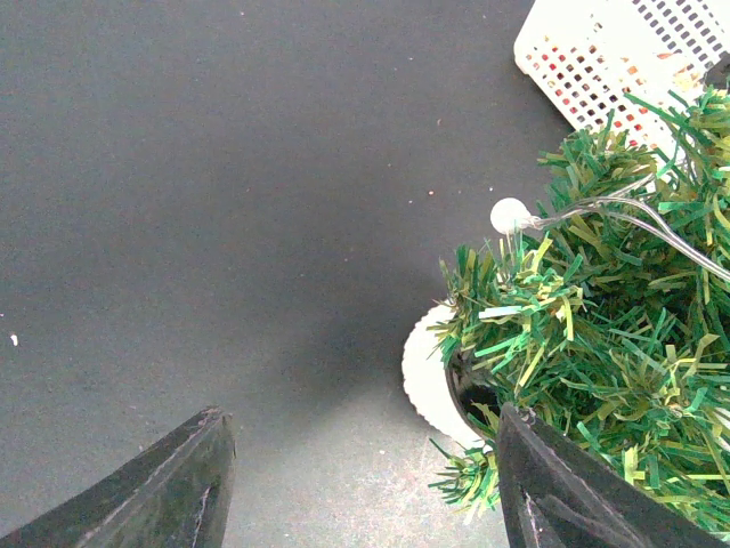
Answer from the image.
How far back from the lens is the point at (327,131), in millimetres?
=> 326
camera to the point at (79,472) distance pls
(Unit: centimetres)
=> 22.4
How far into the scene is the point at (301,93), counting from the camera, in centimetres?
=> 32.6
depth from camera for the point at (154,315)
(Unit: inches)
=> 10.0
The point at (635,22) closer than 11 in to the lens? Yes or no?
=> no
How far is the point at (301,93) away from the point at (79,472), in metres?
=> 0.272
